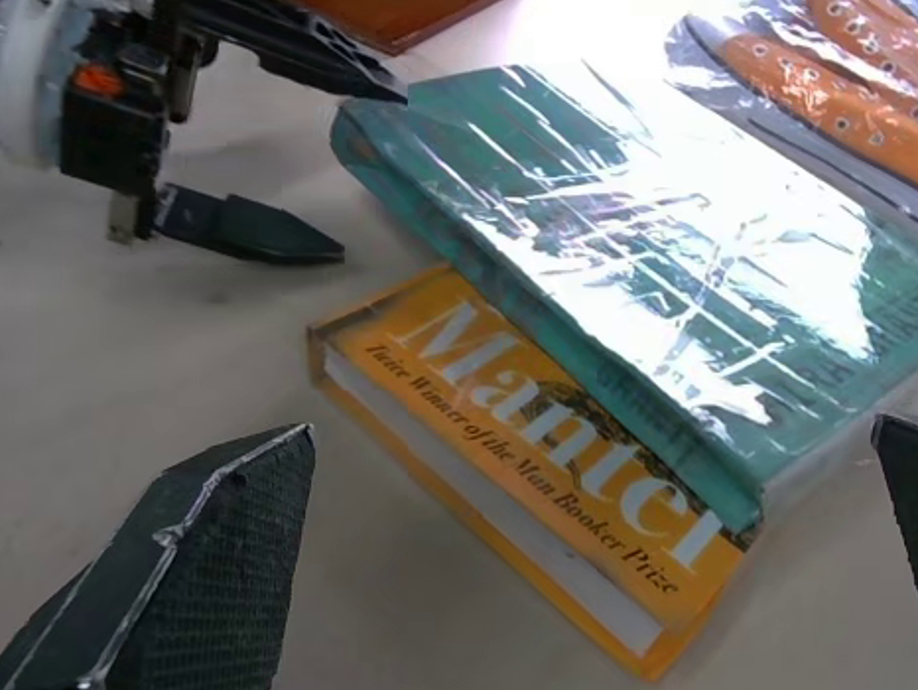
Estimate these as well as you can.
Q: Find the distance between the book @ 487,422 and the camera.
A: 24.4 centimetres
